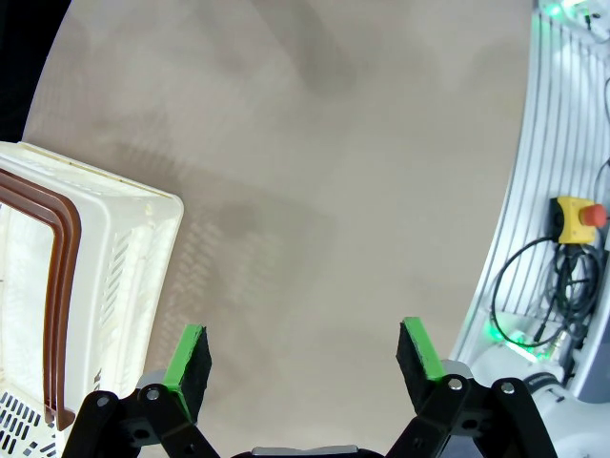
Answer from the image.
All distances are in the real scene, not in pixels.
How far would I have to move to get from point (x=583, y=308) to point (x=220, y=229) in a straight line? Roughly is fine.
66 centimetres
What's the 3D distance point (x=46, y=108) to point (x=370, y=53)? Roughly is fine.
39 centimetres
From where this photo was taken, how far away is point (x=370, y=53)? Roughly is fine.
33 centimetres
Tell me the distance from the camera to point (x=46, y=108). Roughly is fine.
32 centimetres
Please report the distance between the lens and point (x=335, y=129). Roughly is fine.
34 centimetres
